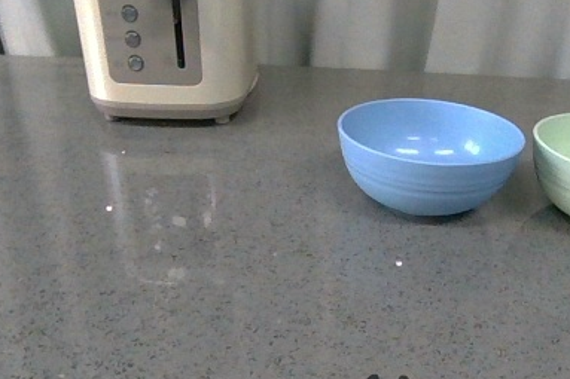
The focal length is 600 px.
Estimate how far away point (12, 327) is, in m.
0.309
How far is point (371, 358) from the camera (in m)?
0.299
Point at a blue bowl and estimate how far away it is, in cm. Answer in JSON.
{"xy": [411, 171], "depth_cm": 37.5}
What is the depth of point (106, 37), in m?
0.516
